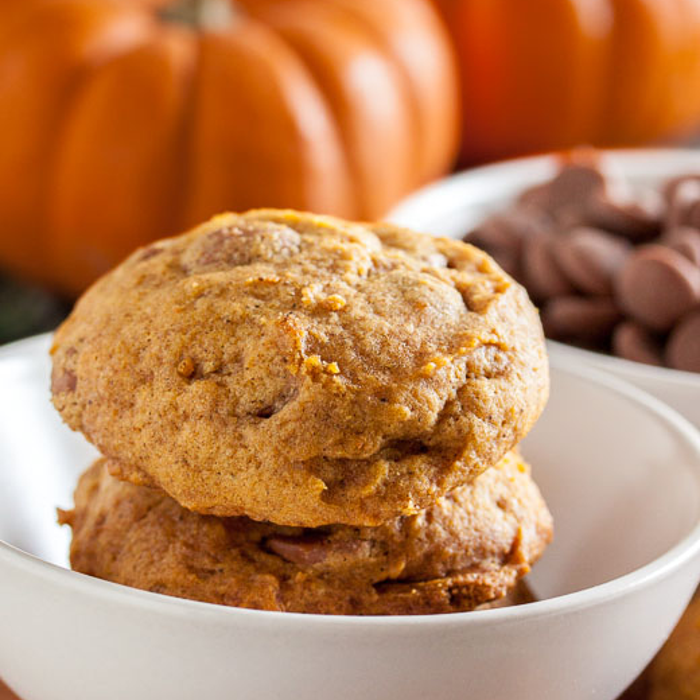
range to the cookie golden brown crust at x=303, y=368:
0.264 meters
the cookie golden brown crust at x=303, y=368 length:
0.061 meters
